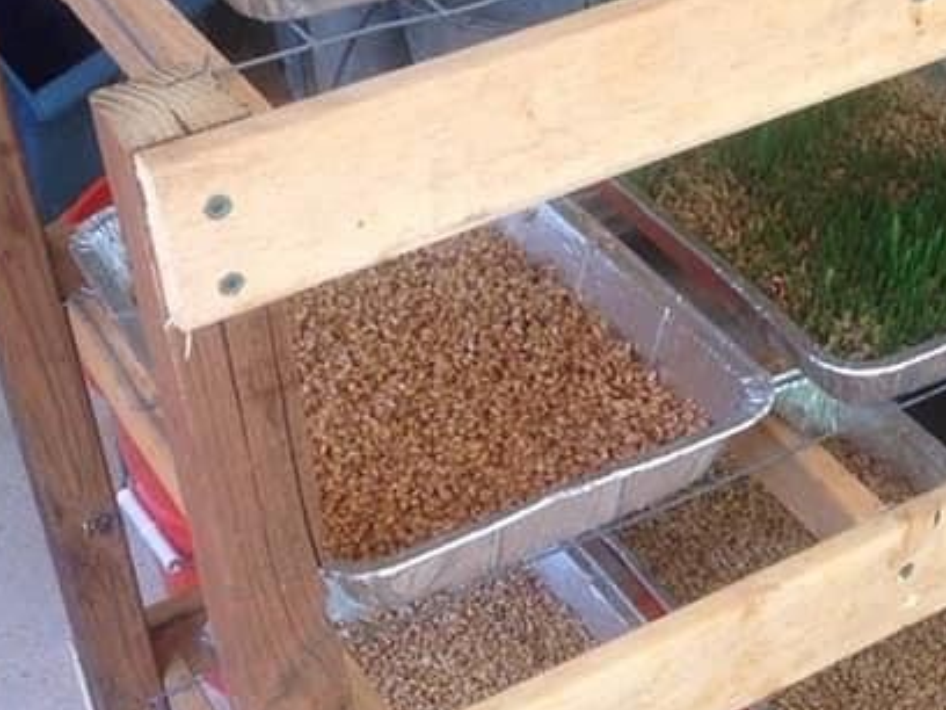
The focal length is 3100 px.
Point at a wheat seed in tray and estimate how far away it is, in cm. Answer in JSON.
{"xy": [893, 674], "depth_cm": 181.9}
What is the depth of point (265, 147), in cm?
116.9
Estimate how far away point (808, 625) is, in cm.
143.2
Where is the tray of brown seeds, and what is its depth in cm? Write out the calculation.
Pixel: (490, 397)
Edge pixels: (121, 314), (768, 384)
Size in pixels = √((768 - 121)² + (384 - 314)²) = 651 px
Actual size ≈ 32.7 cm
Depth = focal length · actual size / size in pixels = 3100 · 32.7 / 651 = 155.7 cm
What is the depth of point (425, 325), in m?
1.616
